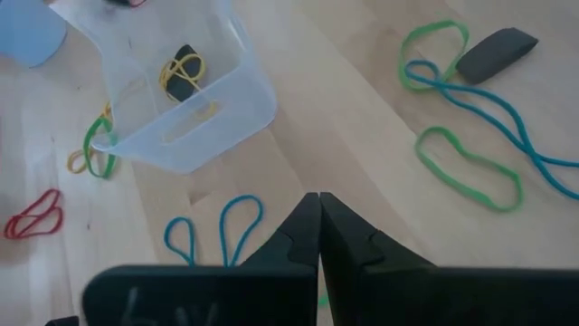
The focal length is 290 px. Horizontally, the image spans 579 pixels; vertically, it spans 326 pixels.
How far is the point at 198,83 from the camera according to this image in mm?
311

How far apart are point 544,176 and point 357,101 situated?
5.29 inches

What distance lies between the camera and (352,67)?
0.259 m

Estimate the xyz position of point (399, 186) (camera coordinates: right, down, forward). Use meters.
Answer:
(0.080, 0.017, 0.210)

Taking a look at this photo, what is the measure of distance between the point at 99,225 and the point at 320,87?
0.252 meters

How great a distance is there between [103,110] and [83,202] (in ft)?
0.374

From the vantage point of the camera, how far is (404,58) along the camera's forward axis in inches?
9.69

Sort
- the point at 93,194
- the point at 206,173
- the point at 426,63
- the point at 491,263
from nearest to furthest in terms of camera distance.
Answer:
the point at 491,263, the point at 426,63, the point at 206,173, the point at 93,194

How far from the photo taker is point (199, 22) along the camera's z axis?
34.9 centimetres

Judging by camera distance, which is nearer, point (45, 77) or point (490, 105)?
point (490, 105)

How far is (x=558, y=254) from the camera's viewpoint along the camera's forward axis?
168 millimetres

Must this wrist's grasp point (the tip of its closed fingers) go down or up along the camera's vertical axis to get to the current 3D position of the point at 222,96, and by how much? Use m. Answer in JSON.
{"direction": "up", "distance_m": 0.065}

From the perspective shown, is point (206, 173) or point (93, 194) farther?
point (93, 194)

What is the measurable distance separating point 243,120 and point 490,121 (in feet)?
0.605

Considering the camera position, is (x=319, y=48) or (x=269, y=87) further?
(x=319, y=48)

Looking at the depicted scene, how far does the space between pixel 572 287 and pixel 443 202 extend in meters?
0.179

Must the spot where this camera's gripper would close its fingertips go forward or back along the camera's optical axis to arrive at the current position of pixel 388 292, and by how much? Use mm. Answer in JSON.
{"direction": "back", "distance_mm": 59}

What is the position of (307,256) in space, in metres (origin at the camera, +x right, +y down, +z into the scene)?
(0.004, 0.020, 0.062)

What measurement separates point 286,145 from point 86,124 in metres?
0.262

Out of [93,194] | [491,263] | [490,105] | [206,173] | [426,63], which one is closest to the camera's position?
[491,263]

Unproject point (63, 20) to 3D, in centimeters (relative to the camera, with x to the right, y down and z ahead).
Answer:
(-34.5, -21.8, 44.7)

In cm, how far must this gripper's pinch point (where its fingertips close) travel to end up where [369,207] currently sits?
11.4

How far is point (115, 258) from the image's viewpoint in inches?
10.46

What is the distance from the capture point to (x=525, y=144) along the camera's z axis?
192 millimetres

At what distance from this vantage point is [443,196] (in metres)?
0.199

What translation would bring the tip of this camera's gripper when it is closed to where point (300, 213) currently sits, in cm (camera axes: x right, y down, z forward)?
(-0.7, -0.4, -2.3)

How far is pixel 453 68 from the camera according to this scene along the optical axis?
228 millimetres
